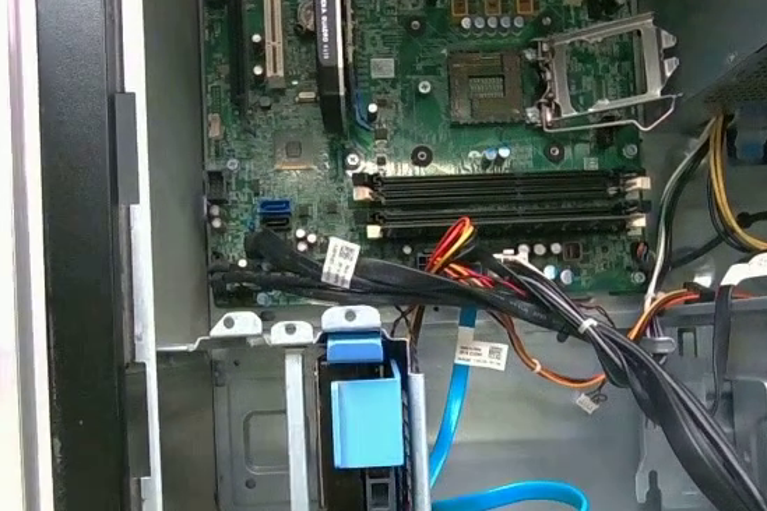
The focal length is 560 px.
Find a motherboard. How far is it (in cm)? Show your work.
Location: (373, 112)
Endpoints: (206, 140), (639, 140)
Size in pixels = 639 - 206 = 433 px
True size ≈ 24.3 cm
Distance = focal length × true size / size in pixels = 560 × 24.3 / 433 = 31.4 cm
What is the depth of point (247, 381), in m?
0.32
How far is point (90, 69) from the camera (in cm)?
14.9
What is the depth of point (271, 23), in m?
0.30
